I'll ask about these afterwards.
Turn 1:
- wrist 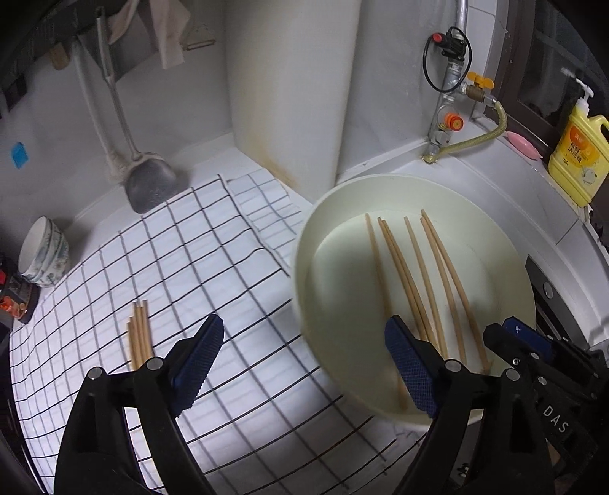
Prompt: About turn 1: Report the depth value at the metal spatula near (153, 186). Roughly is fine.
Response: Around 30 centimetres.

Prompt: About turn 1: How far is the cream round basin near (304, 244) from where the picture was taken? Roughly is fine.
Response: That's 23 centimetres.

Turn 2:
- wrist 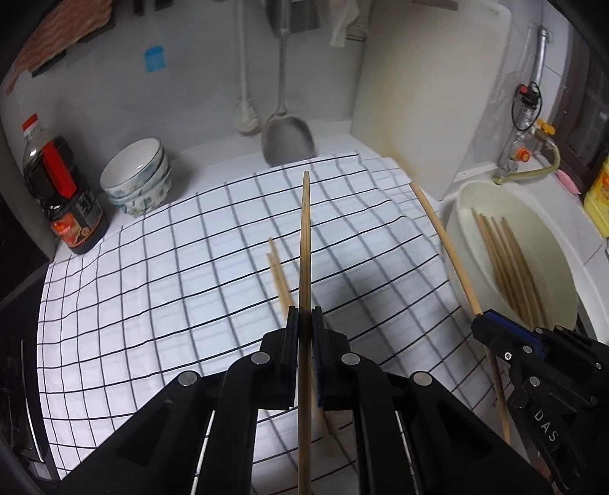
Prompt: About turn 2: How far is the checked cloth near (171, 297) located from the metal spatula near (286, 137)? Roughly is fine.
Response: They're about 29 centimetres apart.

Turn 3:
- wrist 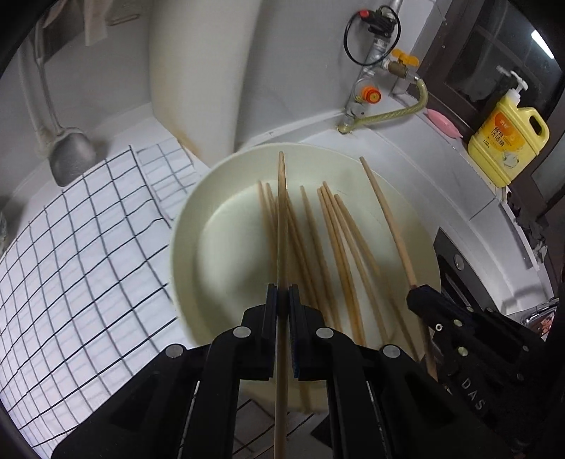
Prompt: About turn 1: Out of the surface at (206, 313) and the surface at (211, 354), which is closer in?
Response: The surface at (211, 354) is closer to the camera.

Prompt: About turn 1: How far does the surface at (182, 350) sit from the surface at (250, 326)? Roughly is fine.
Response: Estimated: 17 centimetres.

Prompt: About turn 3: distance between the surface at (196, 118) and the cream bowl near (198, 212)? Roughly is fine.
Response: Around 15 centimetres, point to point.

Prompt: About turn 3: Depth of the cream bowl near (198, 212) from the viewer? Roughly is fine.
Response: 21 centimetres from the camera.

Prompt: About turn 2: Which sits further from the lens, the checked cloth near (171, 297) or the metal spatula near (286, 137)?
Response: The metal spatula.

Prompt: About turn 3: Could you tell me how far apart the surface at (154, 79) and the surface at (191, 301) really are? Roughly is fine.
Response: It comes to 40 centimetres.

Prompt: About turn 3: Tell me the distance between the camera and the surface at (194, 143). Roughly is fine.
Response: Roughly 30 centimetres.

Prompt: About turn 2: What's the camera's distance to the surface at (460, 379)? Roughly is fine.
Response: Roughly 19 centimetres from the viewpoint.

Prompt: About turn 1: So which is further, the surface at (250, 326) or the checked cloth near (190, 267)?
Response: The checked cloth near (190, 267) is more distant.

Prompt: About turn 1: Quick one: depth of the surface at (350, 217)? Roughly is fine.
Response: Maybe 29 centimetres.

